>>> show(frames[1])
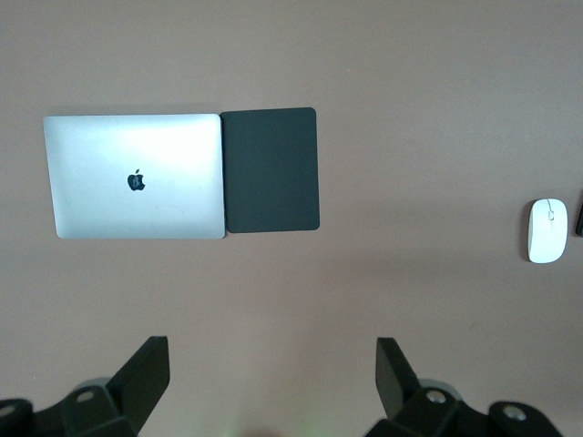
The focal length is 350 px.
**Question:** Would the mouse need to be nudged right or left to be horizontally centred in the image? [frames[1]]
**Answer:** left

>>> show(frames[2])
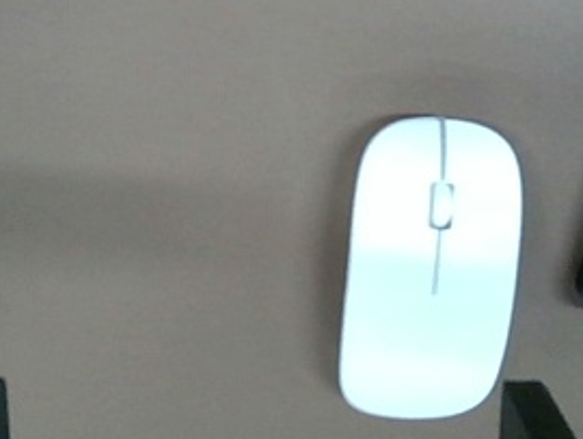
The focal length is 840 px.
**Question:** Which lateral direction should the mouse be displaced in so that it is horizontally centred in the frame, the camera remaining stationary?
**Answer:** left

